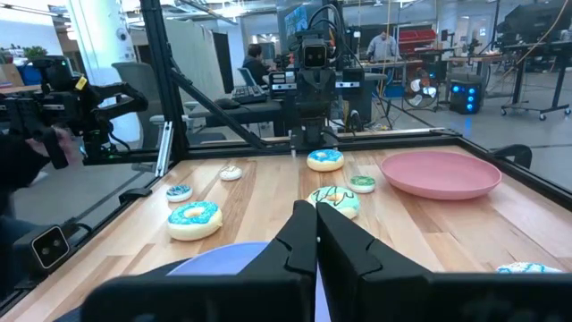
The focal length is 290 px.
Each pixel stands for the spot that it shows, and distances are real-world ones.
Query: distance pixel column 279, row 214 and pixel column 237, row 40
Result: About 3687 mm
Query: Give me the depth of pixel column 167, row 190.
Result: About 555 mm
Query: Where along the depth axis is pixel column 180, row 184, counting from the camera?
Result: About 620 mm
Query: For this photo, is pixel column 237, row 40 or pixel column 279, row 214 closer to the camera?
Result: Pixel column 279, row 214
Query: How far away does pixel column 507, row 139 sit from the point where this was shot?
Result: About 2813 mm
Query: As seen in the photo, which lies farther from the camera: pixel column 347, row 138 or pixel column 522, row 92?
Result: Pixel column 522, row 92
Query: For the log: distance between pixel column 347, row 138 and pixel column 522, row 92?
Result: About 4265 mm
